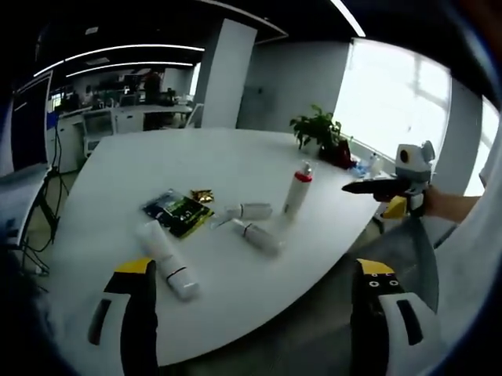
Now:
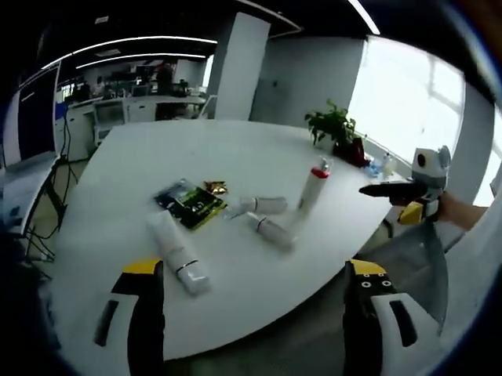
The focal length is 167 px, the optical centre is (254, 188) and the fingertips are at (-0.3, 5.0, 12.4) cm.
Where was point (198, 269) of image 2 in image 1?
[188, 275]
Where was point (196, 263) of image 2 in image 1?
[185, 269]
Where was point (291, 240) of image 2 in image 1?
[277, 244]
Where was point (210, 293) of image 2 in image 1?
[201, 299]
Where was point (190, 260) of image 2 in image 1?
[180, 267]
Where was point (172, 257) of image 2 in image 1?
[162, 264]
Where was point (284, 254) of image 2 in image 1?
[271, 259]
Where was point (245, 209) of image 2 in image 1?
[231, 216]
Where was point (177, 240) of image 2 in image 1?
[166, 249]
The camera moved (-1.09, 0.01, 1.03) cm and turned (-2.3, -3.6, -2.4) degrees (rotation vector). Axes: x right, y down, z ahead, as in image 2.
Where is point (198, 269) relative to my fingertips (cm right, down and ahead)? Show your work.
Same point in image 1: (188, 275)
Lens distortion: too large to triangulate
Depth by eye ≈ 22.1 cm
Right of the camera ≈ -8.4 cm
Down from the camera ≈ 12.3 cm
Offset = (right, down, depth) - fingertips = (-8.4, 12.3, 22.1) - (-0.3, 5.0, 12.4) = (-8.1, 7.3, 9.7) cm
Between the fingers? no
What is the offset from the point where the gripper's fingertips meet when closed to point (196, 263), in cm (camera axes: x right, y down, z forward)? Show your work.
Same point in image 1: (185, 269)
Lens distortion: too large to triangulate
Depth by eye ≈ 22.8 cm
Right of the camera ≈ -9.0 cm
Down from the camera ≈ 11.7 cm
Offset = (right, down, depth) - fingertips = (-9.0, 11.7, 22.8) - (-0.3, 5.0, 12.4) = (-8.7, 6.7, 10.4) cm
Between the fingers? no
